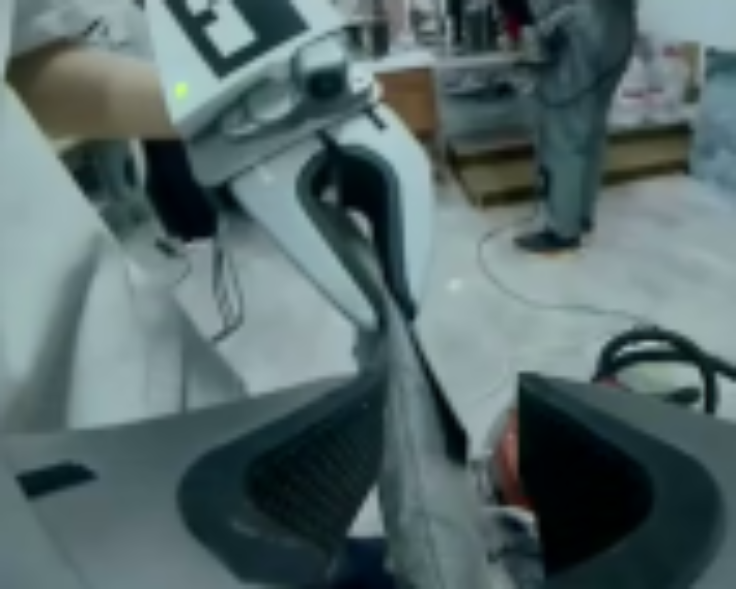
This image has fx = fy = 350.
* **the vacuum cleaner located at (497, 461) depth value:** 0.5m.
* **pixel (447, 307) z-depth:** 1.4m.
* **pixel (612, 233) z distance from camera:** 1.4m.
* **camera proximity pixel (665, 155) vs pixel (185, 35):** Pixel (185, 35).
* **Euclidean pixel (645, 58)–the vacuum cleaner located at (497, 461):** 2.7m.
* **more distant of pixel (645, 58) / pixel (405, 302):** Pixel (645, 58).
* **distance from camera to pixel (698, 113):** 1.2m.
